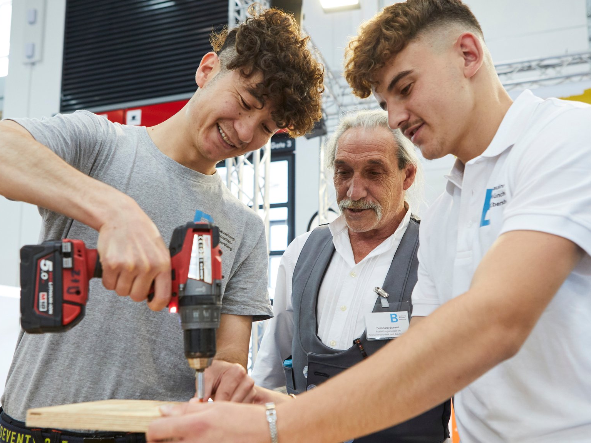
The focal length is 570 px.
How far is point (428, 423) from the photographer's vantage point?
183cm

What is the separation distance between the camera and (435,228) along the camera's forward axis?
1.51 meters

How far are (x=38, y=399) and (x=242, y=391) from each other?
473mm

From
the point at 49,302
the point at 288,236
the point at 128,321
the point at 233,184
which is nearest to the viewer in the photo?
the point at 49,302

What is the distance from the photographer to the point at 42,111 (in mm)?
8635

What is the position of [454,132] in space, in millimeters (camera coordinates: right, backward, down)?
(387, -1399, -217)

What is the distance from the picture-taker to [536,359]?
106 cm

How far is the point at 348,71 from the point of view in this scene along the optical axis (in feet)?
5.41

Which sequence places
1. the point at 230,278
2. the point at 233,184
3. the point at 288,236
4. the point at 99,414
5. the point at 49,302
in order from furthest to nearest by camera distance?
the point at 288,236, the point at 233,184, the point at 230,278, the point at 49,302, the point at 99,414

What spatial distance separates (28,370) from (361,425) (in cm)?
87

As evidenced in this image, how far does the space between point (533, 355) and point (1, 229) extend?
9.30 metres

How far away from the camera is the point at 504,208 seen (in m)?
1.12

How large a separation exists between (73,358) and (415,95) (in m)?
1.03

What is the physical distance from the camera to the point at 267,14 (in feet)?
5.42

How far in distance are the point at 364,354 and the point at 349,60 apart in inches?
38.2

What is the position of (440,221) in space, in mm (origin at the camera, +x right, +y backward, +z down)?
(379, -1506, 0)

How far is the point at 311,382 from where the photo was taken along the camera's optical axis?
200 centimetres

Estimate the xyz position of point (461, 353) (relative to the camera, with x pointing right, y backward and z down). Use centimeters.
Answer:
(24, -82, 19)

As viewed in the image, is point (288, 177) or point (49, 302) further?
point (288, 177)

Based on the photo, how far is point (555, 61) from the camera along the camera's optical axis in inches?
324

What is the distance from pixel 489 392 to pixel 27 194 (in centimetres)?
99

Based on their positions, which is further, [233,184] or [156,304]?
[233,184]

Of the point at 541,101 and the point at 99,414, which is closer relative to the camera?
the point at 99,414
